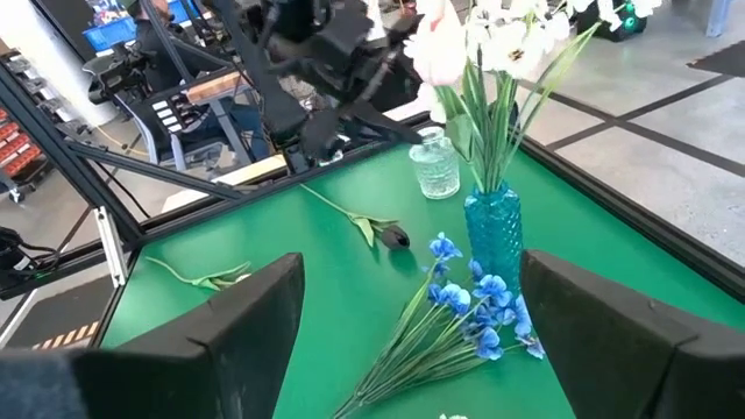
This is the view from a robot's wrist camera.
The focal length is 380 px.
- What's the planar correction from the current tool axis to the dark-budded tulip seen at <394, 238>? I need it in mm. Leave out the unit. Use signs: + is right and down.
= [18, 168]
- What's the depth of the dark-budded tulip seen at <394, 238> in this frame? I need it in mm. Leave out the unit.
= 522
